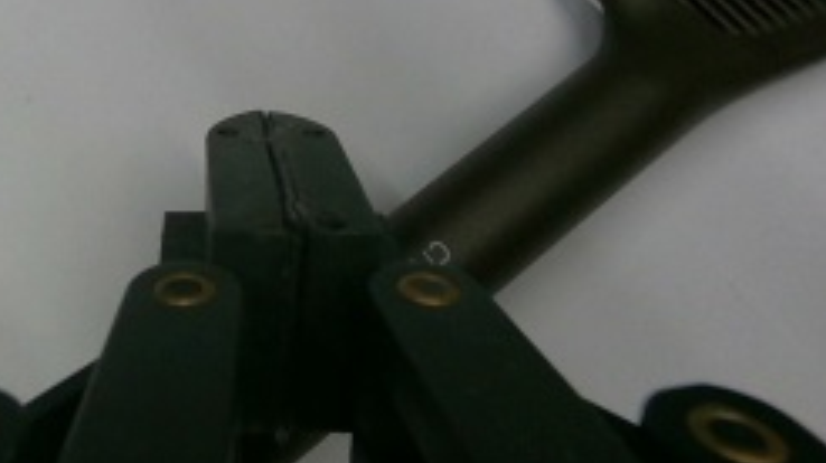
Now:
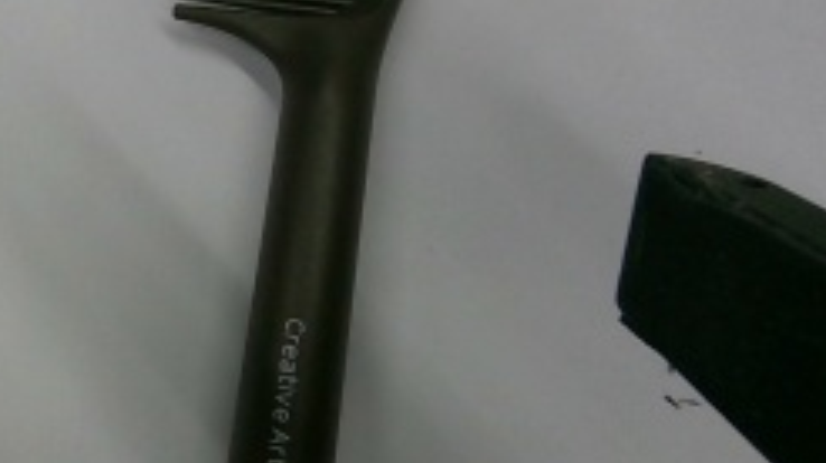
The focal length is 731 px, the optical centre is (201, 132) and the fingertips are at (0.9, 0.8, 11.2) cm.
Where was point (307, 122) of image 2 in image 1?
[605, 91]
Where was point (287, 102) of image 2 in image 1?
[595, 62]
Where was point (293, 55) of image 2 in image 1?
[637, 28]
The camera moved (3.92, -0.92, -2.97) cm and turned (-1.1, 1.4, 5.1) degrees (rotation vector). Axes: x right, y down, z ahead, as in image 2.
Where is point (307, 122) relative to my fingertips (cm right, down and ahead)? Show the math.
In image 1: (605, 91)
Lens distortion: small
With the camera's turn undone = (605, 91) rotated by (1.1, -1.4, -5.1) degrees = (577, 43)
Shift in x = 577 − 307 = 270 px
Pixels from centre = 577 − 201 = 376 px
Depth = (focal length × move right − pixels from centre × move ahead) / shift = (731 × 3.92 − 376 × (-2.97)) / 270 = (2865.52 − (-1116.72)) / 270 = 3982.24 / 270 = 14.7 cm
Right of the camera = (x − centre x) × depth / focal length = (307 − 201) × 14.7 / 731 = 2.1 cm
Down from the camera = (y − centre y) × depth / focal length = (122 − 132) × 14.7 / 731 = -0.2 cm
Offset = (right, down, depth) − fingertips = (2.1, -0.2, 14.7) − (0.9, 0.8, 11.2) = (1.2, -1.0, 3.5) cm
Is that point where the fingertips would close? no
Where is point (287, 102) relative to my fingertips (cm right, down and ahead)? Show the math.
In image 1: (595, 62)
Lens distortion: small
With the camera's turn undone = (595, 62) rotated by (1.1, -1.4, -5.1) degrees = (565, 15)
Shift in x = 565 − 287 = 278 px
Pixels from centre = 565 − 201 = 364 px
Depth = (focal length × move right − pixels from centre × move ahead) / shift = (731 × 3.92 − 364 × (-2.97)) / 278 = (2865.52 − (-1081.08)) / 278 = 3946.6 / 278 = 14.2 cm
Right of the camera = (x − centre x) × depth / focal length = (287 − 201) × 14.2 / 731 = 1.7 cm
Down from the camera = (y − centre y) × depth / focal length = (102 − 132) × 14.2 / 731 = -0.6 cm
Offset = (right, down, depth) − fingertips = (1.7, -0.6, 14.2) − (0.9, 0.8, 11.2) = (0.8, -1.4, 3.0) cm
Is that point where the fingertips would close? no
